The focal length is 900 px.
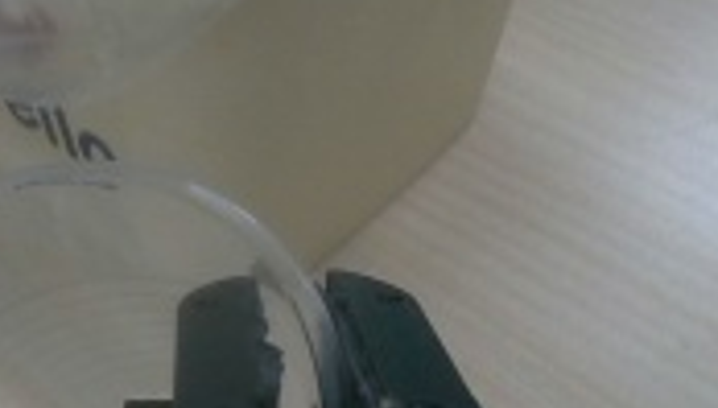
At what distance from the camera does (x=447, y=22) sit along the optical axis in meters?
0.247

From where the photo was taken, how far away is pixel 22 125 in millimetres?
245

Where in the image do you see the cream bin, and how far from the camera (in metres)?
[303,39], 0.192 metres

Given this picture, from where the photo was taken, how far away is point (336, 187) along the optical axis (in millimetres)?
247

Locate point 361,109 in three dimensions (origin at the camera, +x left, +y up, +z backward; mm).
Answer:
(0, 24, -233)

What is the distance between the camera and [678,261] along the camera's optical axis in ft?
0.928

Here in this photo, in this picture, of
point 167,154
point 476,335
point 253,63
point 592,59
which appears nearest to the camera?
point 253,63

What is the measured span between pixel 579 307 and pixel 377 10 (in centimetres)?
10.9

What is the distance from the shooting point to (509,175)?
11.85 inches

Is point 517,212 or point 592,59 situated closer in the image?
point 517,212

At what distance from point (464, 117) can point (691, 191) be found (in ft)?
0.242

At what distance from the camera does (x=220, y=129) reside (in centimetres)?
19.9

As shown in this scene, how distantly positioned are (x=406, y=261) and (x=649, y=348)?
0.230 feet

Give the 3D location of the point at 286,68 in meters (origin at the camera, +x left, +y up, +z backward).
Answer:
(0.016, 0.029, -0.196)

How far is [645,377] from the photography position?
253mm

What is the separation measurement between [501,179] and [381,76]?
0.270ft

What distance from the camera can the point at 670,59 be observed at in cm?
34.9

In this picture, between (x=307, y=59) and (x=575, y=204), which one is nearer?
(x=307, y=59)
